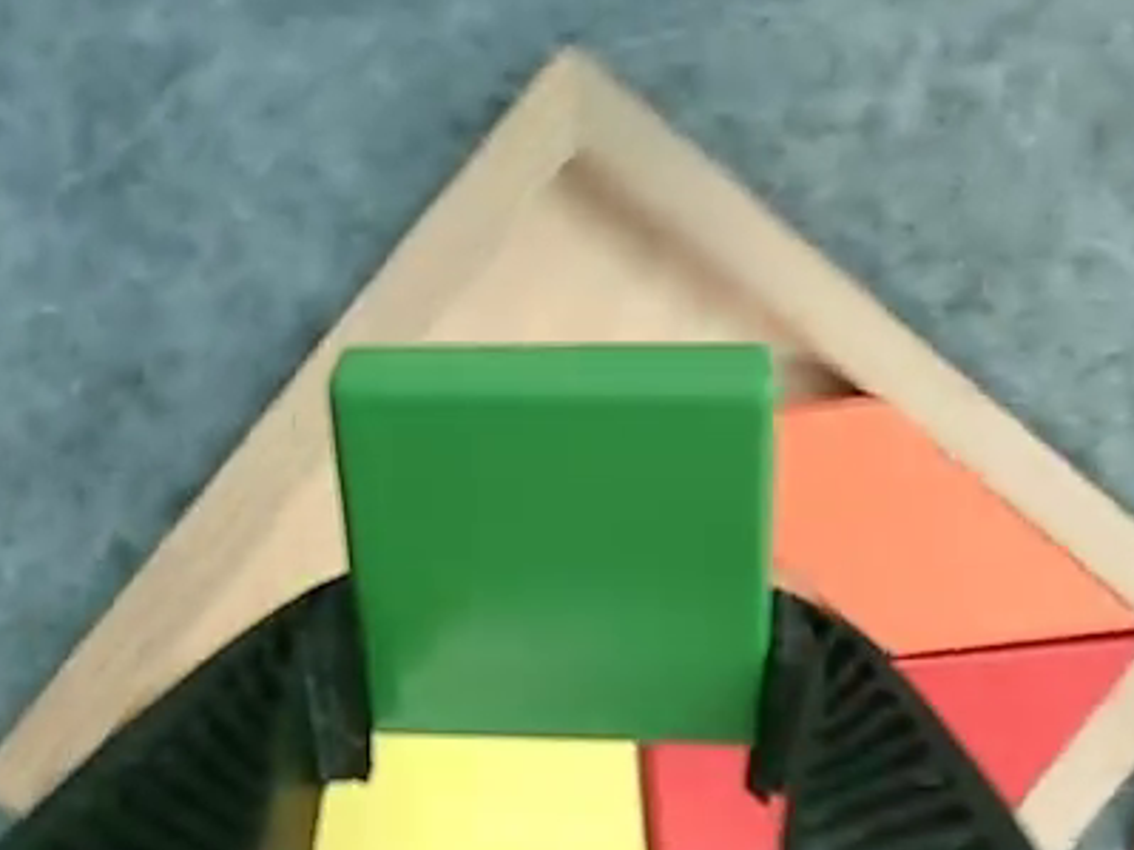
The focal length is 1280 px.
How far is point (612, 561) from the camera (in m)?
0.107
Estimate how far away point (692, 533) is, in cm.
10.4
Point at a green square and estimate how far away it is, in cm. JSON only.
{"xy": [555, 507], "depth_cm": 10.5}
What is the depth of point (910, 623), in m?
0.169
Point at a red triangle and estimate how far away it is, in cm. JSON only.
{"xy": [1010, 700], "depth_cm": 17.1}
